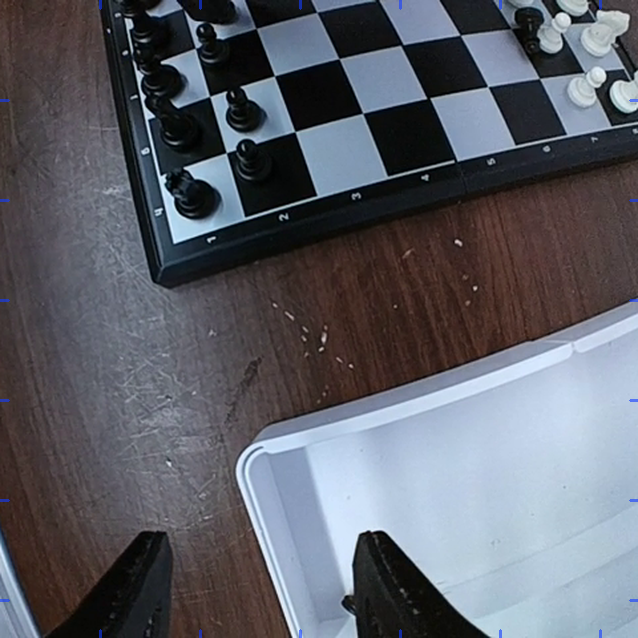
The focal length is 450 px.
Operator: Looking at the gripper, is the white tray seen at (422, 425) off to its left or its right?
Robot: right
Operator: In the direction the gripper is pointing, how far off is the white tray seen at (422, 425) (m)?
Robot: 0.086 m
